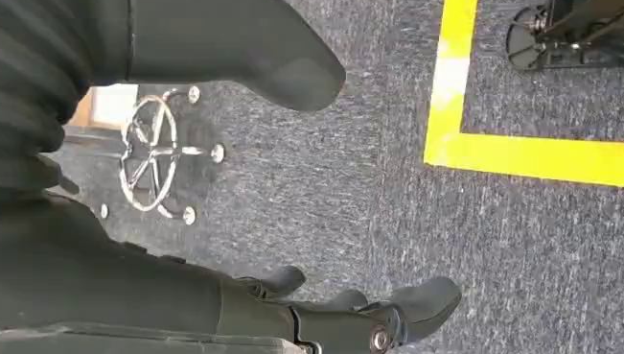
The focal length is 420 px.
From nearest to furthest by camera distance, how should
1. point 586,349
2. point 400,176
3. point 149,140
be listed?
point 586,349, point 400,176, point 149,140

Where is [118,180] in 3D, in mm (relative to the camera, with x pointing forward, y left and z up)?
(1341, 599, -13)

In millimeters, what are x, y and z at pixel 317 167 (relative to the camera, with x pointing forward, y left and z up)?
(839, -13, 19)

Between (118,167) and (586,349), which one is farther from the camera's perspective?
(118,167)

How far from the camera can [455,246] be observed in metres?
0.65

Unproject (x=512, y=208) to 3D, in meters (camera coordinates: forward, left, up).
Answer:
(0.596, -0.300, -0.047)

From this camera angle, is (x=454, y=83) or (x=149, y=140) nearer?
(x=454, y=83)

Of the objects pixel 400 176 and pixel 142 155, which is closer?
pixel 400 176

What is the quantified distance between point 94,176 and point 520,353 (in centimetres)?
137.3

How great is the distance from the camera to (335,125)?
32.02 inches

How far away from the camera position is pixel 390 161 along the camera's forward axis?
733mm

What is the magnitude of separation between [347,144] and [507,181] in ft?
1.00

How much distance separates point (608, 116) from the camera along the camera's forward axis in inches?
20.56

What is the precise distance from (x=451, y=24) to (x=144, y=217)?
988 millimetres

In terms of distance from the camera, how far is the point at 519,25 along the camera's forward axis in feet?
1.97

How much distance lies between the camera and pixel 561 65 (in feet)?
1.81

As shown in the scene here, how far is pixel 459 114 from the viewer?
2.152 feet

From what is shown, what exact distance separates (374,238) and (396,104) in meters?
0.24

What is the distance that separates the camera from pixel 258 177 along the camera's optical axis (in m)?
0.94

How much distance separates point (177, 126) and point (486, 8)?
0.81 meters

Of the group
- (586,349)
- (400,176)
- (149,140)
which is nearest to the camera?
(586,349)

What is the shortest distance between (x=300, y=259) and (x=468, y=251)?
356 millimetres

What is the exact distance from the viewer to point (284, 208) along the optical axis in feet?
2.93
